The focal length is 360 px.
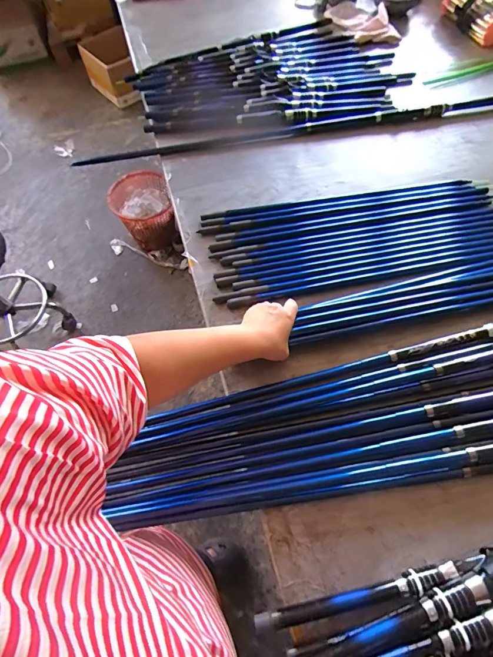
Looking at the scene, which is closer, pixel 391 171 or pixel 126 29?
pixel 391 171

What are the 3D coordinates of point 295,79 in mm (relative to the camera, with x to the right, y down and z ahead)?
(121, -616, 900)

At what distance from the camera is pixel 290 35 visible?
1.016m

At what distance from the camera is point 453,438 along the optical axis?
1.652ft

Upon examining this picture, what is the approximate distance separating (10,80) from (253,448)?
209.4 centimetres

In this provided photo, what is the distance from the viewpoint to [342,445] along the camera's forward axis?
0.521 metres

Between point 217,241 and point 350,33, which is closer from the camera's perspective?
point 217,241

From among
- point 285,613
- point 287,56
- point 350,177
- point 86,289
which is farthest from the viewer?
point 86,289

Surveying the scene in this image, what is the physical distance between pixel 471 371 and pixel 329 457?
25.6cm

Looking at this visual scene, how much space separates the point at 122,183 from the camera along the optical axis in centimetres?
144.8

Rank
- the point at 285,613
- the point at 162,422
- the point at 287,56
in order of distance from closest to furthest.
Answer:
the point at 285,613
the point at 162,422
the point at 287,56

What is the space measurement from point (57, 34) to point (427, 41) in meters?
1.856

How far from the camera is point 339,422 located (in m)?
0.535

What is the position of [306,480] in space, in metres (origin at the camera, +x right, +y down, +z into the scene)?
(0.082, 0.210, 0.502)

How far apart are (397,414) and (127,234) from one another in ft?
4.775

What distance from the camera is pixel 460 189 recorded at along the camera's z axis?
0.753 m

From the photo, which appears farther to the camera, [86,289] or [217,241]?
[86,289]

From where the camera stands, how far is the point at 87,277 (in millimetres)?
1566

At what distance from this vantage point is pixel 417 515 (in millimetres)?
483

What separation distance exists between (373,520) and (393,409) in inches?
6.09

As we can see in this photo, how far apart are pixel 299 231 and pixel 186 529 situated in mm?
1001

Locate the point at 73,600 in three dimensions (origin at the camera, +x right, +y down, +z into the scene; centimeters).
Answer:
(-9.2, 14.5, 19.3)

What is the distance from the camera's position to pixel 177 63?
932 mm
